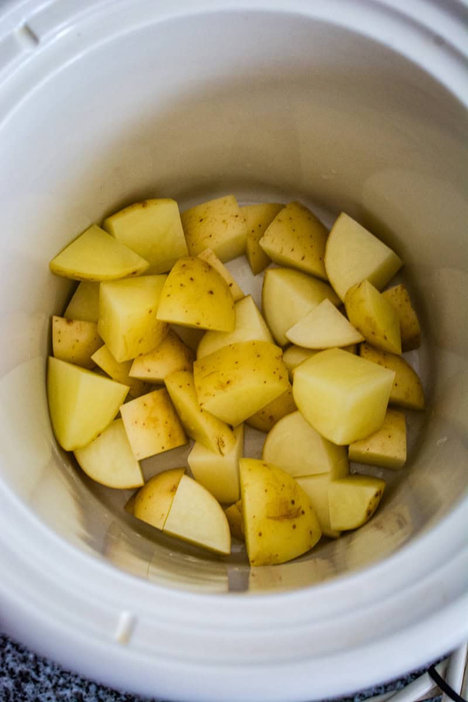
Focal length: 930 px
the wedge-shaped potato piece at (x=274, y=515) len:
0.047 meters
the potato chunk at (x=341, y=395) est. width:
0.045 meters
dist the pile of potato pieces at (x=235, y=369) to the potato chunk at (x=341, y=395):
0.051 meters
